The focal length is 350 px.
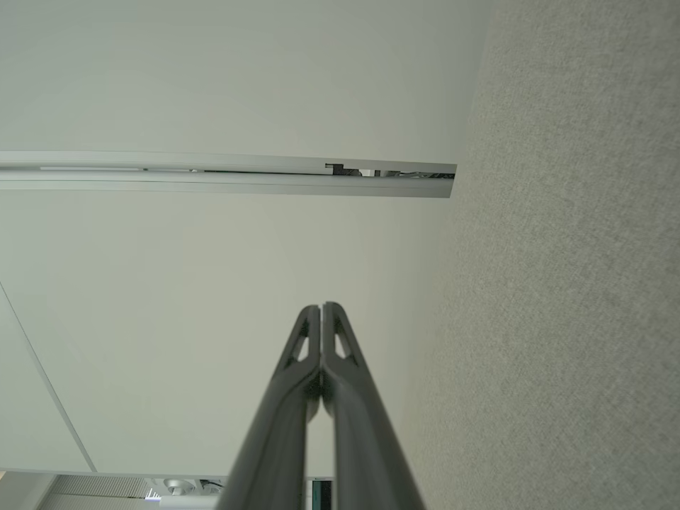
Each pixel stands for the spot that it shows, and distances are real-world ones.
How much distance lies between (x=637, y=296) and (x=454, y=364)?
0.202m

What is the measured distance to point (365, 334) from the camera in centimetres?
81.3

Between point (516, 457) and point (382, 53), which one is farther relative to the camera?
point (382, 53)

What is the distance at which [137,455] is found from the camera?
944 millimetres

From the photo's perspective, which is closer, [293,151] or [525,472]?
[525,472]

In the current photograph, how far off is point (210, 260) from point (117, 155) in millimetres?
258

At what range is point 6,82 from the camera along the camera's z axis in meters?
0.574

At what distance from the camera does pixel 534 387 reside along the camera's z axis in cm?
21.5

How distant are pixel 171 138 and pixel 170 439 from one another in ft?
2.679

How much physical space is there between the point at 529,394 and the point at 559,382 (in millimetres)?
31

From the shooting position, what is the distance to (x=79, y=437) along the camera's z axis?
2.943 feet

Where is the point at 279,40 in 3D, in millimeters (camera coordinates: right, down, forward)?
(-100, -349, 587)

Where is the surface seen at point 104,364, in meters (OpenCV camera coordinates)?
(-0.589, 0.272, 0.815)

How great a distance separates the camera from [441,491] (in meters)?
0.341

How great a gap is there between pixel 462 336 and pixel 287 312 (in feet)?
1.724

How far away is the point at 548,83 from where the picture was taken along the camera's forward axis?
238 mm

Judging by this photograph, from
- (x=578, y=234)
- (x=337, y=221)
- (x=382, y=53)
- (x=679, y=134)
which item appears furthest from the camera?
(x=337, y=221)

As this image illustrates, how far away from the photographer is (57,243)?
68.6cm

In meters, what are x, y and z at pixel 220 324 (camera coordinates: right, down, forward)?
(-0.282, 0.162, 0.798)

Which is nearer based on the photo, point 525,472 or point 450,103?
point 525,472

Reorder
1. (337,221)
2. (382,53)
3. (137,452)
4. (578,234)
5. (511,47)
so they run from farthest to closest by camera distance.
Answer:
(137,452) → (337,221) → (382,53) → (511,47) → (578,234)

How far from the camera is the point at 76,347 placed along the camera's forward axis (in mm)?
787

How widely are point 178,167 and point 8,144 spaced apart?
1.054 ft
